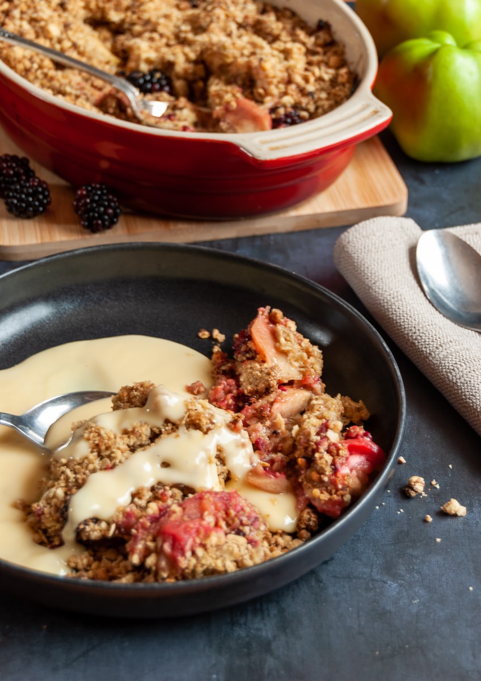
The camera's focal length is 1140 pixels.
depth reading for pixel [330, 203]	62.2 cm
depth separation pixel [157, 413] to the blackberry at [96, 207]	11.9 cm
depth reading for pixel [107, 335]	53.1 cm
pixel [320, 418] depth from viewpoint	47.7 cm
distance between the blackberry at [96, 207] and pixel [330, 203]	12.9 cm
